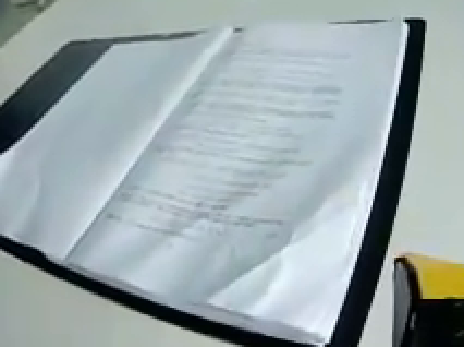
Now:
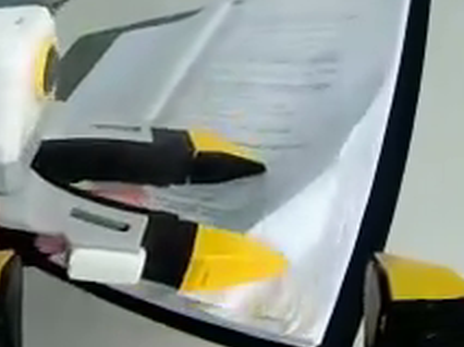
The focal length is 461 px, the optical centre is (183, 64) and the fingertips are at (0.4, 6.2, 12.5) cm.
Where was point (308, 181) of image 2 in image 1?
[315, 197]
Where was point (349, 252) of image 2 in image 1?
[353, 262]
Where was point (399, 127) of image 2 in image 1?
[395, 158]
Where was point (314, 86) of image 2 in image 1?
[318, 114]
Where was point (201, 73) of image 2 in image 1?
[204, 92]
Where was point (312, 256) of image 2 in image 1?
[317, 265]
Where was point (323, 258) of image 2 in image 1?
[328, 267]
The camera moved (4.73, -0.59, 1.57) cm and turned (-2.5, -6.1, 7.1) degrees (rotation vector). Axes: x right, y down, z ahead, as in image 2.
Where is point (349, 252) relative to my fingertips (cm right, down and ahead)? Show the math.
Match in image 1: (353, 262)
Lens distortion: too large to triangulate
Depth ~ 19.6 cm
Right of the camera ~ 7.9 cm
Down from the camera ~ 8.9 cm
Offset = (right, down, depth) - fingertips = (7.9, 8.9, 19.6) - (0.4, 6.2, 12.5) = (7.5, 2.7, 7.1) cm
Between the fingers? no
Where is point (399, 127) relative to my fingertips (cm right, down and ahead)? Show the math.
Match in image 1: (395, 158)
Lens distortion: too large to triangulate
Depth ~ 24.3 cm
Right of the camera ~ 12.4 cm
Down from the camera ~ 3.6 cm
Offset = (right, down, depth) - fingertips = (12.4, 3.6, 24.3) - (0.4, 6.2, 12.5) = (12.0, -2.6, 11.8) cm
Between the fingers? no
